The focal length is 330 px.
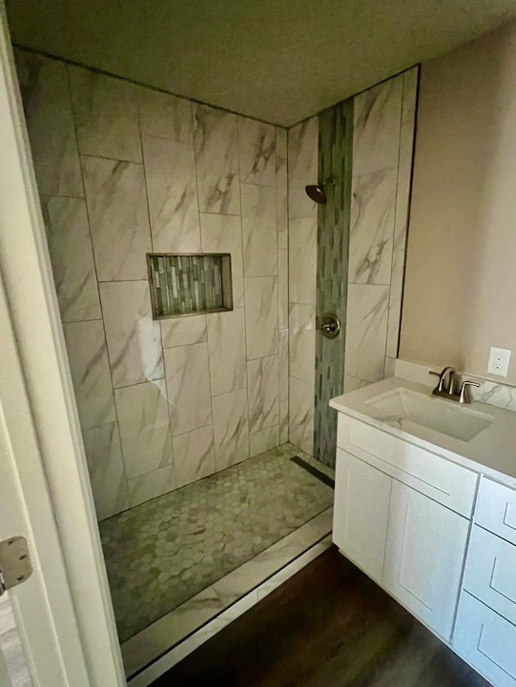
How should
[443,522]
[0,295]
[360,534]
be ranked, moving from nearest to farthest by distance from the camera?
1. [0,295]
2. [443,522]
3. [360,534]

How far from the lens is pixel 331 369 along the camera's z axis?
2.23 metres

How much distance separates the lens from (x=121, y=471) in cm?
201

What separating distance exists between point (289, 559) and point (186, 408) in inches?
41.0

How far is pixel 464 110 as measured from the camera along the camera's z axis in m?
1.40

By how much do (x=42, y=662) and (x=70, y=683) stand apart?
8 cm

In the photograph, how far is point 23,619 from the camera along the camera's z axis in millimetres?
542

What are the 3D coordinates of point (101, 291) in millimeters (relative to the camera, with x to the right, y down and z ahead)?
(-809, -273, 1775)

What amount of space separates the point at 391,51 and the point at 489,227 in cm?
86

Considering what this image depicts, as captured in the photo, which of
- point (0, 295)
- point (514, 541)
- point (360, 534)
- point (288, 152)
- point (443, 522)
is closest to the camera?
point (0, 295)

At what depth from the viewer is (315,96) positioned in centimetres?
181

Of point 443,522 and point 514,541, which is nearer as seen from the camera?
point 514,541

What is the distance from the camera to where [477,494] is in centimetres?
107

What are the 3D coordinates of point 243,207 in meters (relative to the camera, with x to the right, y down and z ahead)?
(-0.09, -0.87, 2.15)

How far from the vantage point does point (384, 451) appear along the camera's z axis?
4.42ft

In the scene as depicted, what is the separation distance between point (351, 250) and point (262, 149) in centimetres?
90

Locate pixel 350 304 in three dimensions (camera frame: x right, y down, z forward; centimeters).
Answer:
(57, -24, 202)

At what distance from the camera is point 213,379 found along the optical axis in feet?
7.37

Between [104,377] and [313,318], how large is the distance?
135 cm

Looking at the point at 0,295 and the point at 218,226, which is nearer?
the point at 0,295

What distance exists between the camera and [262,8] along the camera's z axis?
1203 millimetres

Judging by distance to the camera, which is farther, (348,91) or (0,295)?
(348,91)

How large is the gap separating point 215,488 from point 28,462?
189cm
